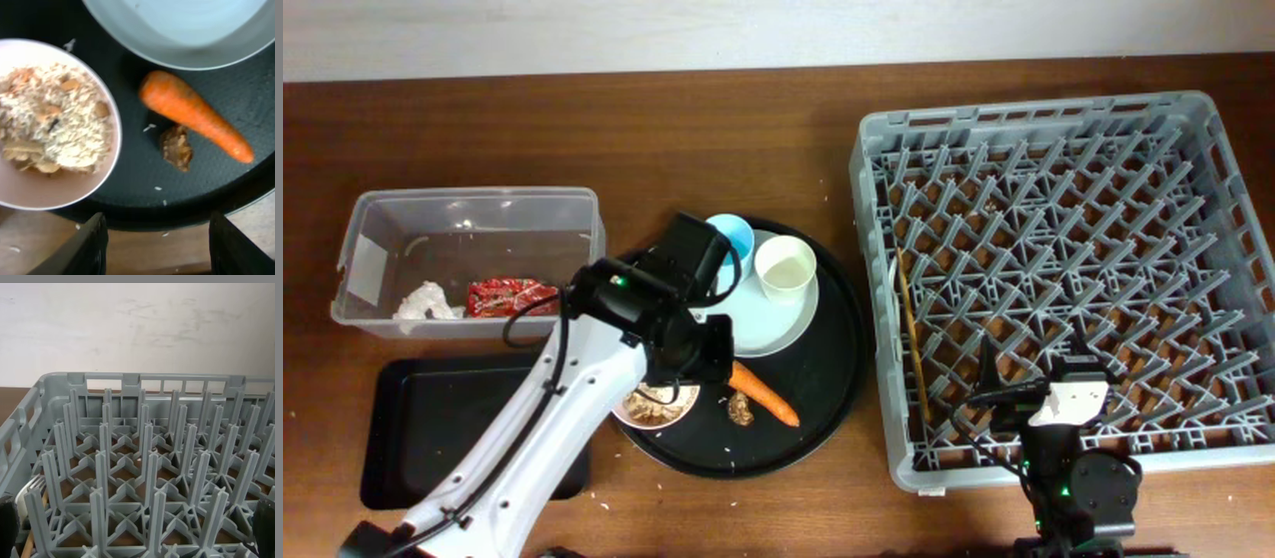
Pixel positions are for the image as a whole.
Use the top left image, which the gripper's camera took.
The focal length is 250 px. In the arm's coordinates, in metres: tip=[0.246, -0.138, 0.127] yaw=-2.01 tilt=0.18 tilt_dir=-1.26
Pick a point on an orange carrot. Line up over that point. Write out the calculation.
Orange carrot: at (194, 115)
Going straight down, the gripper lands at: (139, 126)
Gap right in the image ≈ 0.042 m
Gap up in the image ≈ 0.016 m
Image right, in the arm's axes = (cos(yaw), sin(yaw)) = (cos(-2.01), sin(-2.01)) = (-0.425, -0.905)
Image up, in the arm's axes = (-sin(yaw), cos(yaw)) = (0.905, -0.425)
Move = gap right × image right + gap up × image up = 0.042 × (-0.425, -0.905) + 0.016 × (0.905, -0.425) = (-0.003, -0.045) m
Target = tip + move = (0.246, -0.138) + (-0.003, -0.045) = (0.243, -0.183) m
Length of the move = √((-0.003)² + (-0.045)²) = 0.045 m
Lined up before moving (within 0.02 m)? 0.045 ≥ 0.02, so no
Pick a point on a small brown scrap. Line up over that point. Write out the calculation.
Small brown scrap: at (176, 147)
Going straight down, the gripper lands at: (139, 126)
Gap right in the image ≈ 0.030 m
Gap up in the image ≈ -0.016 m
Image right, in the arm's axes = (cos(yaw), sin(yaw)) = (cos(-2.01), sin(-2.01)) = (-0.425, -0.905)
Image up, in the arm's axes = (-sin(yaw), cos(yaw)) = (0.905, -0.425)
Move = gap right × image right + gap up × image up = 0.030 × (-0.425, -0.905) + (-0.016) × (0.905, -0.425) = (-0.027, -0.020) m
Target = tip + move = (0.246, -0.138) + (-0.027, -0.020) = (0.219, -0.158) m
Length of the move = √((-0.027)² + (-0.020)²) = 0.034 m
Lined up before moving (within 0.02 m)? 0.034 ≥ 0.02, so no
